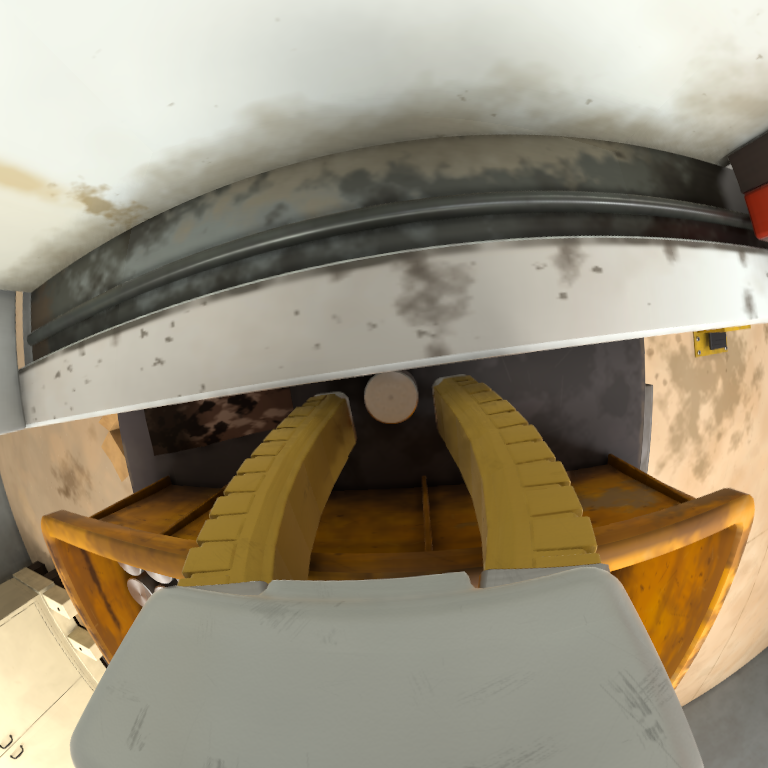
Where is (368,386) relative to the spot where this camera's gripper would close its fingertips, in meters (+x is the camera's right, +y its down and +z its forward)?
(-0.013, -0.013, 0.013)

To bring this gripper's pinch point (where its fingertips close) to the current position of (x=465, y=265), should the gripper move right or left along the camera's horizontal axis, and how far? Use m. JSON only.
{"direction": "right", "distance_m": 0.025}

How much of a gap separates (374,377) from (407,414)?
1.03 inches

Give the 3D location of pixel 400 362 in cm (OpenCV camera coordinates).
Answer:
(0.6, -0.8, 12.4)

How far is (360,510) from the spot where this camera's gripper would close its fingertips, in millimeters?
63

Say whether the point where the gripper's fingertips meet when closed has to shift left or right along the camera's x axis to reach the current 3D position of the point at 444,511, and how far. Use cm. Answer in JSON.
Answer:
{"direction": "right", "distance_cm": 2.8}

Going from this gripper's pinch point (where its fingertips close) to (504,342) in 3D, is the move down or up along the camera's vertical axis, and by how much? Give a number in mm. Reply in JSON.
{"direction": "up", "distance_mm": 30}

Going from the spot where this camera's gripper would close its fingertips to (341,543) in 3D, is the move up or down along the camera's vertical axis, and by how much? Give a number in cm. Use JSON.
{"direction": "down", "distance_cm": 5.9}

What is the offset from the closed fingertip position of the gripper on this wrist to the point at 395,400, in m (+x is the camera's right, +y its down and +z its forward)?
(0.002, -0.006, 0.013)

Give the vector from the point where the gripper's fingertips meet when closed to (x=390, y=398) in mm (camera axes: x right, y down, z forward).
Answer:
(-1, -7, 13)

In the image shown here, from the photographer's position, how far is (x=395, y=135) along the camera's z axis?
122 millimetres

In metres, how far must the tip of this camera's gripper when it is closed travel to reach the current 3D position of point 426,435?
0.06

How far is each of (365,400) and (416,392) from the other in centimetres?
2.7

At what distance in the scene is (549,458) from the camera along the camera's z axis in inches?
3.37

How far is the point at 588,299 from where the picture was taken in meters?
0.12

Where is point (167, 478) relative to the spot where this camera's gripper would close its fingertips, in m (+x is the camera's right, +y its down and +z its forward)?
(-0.180, 0.062, 0.064)

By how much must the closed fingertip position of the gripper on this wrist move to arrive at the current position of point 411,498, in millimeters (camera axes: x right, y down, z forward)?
(12, 55, 33)

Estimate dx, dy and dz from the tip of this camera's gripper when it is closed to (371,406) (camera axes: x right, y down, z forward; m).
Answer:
(-0.011, -0.003, 0.014)

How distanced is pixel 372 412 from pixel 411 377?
0.100 ft

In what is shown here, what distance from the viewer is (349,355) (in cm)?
12.5
